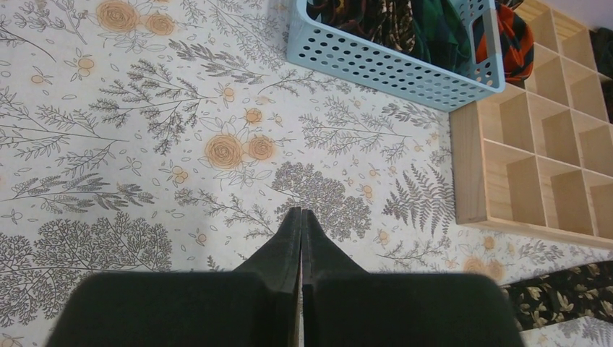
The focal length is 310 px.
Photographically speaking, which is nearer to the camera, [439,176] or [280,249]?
[280,249]

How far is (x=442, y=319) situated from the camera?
31mm

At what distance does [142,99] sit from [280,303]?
32.9 centimetres

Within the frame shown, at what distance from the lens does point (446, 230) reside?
0.42 metres

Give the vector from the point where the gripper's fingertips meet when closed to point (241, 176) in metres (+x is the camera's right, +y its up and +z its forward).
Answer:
(-0.069, 0.020, 0.184)

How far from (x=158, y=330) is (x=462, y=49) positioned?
1.731 feet

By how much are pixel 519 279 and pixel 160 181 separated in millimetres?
498

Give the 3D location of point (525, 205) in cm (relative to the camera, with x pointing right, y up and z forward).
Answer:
(32.2, -4.3, 45.5)

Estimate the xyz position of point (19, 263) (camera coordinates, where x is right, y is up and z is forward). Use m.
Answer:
(-0.232, -0.070, 0.248)

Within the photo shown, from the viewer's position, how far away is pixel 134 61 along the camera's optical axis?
1.048ft

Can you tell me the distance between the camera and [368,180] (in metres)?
0.39

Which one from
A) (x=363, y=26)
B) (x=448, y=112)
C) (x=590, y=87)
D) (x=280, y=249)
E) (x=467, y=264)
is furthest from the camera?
(x=590, y=87)

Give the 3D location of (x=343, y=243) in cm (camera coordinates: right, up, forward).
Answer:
(4.0, -7.7, 35.8)

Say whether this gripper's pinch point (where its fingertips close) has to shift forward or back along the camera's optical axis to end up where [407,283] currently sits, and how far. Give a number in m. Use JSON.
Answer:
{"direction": "back", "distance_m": 0.116}

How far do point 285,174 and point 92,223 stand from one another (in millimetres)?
189

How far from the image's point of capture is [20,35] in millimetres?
287

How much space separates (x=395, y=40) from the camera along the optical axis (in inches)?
15.42

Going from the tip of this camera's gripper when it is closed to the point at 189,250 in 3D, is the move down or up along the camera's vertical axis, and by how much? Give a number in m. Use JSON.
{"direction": "down", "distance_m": 0.052}

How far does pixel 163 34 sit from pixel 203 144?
13.3cm

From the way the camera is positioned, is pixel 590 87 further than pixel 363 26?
Yes

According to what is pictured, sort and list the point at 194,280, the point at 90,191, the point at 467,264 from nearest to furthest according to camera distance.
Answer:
1. the point at 194,280
2. the point at 90,191
3. the point at 467,264

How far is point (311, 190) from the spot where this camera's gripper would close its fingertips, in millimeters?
211

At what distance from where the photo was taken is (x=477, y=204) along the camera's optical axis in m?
0.40

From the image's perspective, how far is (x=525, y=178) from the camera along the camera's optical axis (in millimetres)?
461

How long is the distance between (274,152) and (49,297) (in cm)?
23.7

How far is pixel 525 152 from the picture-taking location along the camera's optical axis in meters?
0.45

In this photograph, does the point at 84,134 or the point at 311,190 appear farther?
the point at 311,190
